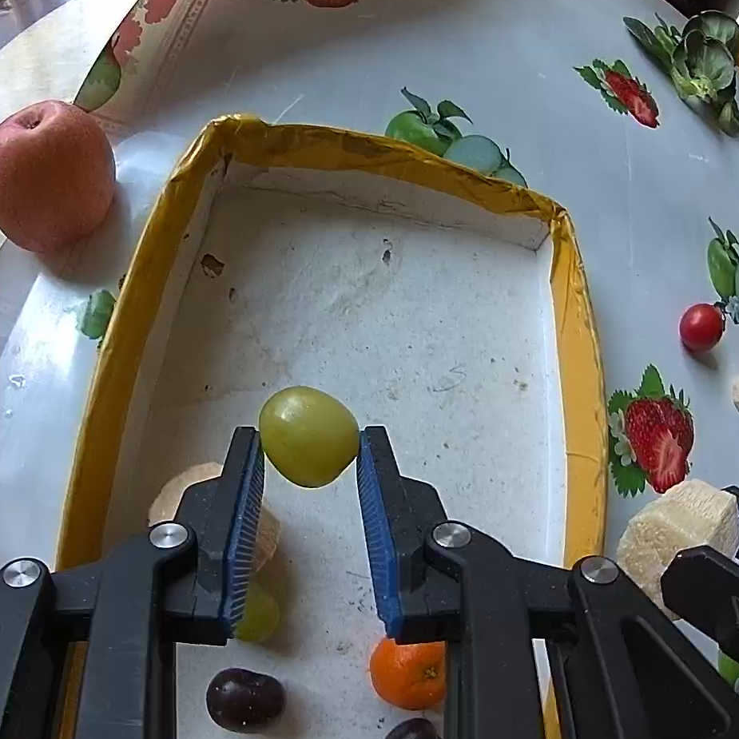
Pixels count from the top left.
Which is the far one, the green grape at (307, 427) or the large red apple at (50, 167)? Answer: the large red apple
